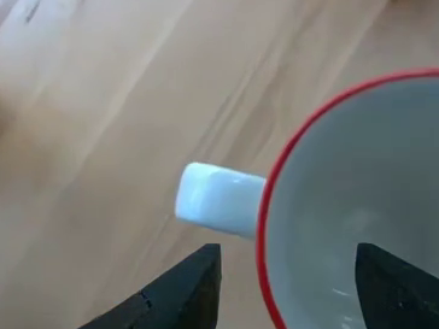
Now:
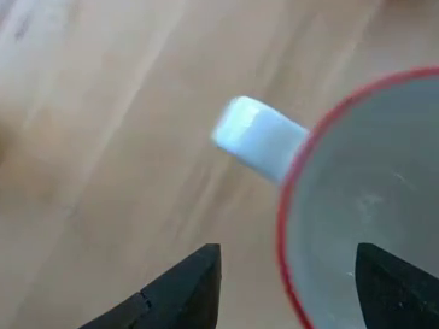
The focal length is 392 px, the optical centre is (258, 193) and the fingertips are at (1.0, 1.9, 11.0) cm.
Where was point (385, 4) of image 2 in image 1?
[389, 6]
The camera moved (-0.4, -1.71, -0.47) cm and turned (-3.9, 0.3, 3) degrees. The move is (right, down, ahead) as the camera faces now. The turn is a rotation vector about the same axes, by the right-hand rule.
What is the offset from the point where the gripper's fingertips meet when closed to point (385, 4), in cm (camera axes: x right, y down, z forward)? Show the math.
In image 1: (389, 6)
Lens distortion: small
Without the rotation = (389, 6) rotated by (3.9, -0.3, -3) degrees = (380, -34)
Shift in y = -34 − 4 = -38 px
Pixels from centre = -34 − 193 = -227 px
Depth = (focal length × move down − pixels from centre × move ahead) ÷ shift = (392 × (-1.71) − (-227) × (-0.47)) ÷ (-38) = (-670.32 − 106.69) ÷ (-38) = -777.01 ÷ (-38) = 20.4 cm
Right of the camera ≈ 6.7 cm
Down from the camera ≈ -10.0 cm
From the fingertips = (right, down, depth) − fingertips = (6.7, -10.0, 20.4) − (1.0, 1.9, 11.0) = (5.7, -11.9, 9.4) cm
Between the fingers? no
